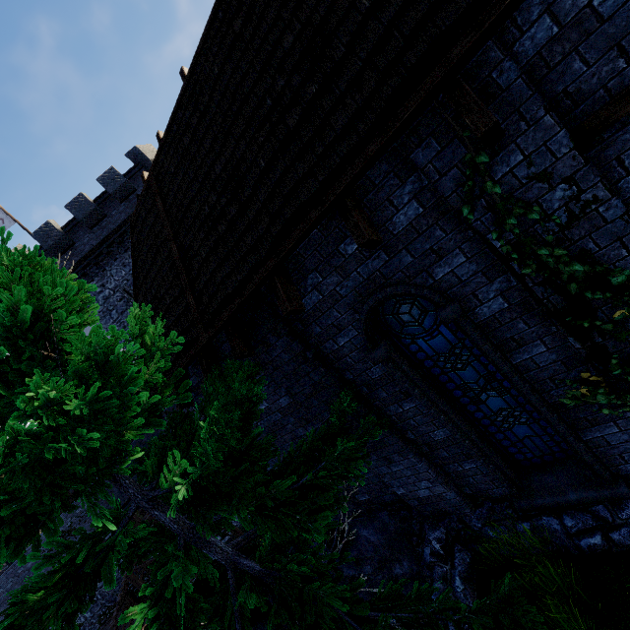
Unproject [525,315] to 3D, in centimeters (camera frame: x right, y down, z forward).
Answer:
(245, 1, 368)

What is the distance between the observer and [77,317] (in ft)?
9.26

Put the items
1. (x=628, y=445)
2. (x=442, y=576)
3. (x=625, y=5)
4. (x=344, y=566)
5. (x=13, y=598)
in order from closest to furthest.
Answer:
(x=625, y=5)
(x=13, y=598)
(x=628, y=445)
(x=344, y=566)
(x=442, y=576)

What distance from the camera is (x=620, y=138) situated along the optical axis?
2.66 metres

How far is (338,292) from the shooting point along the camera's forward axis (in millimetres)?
4414

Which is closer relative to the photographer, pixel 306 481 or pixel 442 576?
pixel 306 481

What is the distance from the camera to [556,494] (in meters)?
4.70

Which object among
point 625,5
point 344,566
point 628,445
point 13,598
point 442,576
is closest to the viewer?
point 625,5

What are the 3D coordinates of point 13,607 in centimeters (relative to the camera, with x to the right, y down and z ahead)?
(-282, 274, 295)

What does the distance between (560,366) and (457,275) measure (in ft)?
5.63

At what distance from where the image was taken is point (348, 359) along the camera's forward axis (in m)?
4.96

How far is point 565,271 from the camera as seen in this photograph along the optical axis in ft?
10.1

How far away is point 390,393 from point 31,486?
4.25 meters

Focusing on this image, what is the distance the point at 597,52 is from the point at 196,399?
25.7ft

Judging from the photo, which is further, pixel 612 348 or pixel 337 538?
pixel 337 538

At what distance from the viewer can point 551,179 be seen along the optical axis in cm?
279

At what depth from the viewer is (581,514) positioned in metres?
4.58

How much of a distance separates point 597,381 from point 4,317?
5.90 meters

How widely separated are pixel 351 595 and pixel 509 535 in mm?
3164

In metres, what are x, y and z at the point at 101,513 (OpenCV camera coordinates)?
(-2.24, 2.09, 3.31)

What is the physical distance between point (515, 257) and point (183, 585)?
4.56 m

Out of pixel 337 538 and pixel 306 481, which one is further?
pixel 337 538

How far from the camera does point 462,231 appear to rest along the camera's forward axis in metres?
3.46
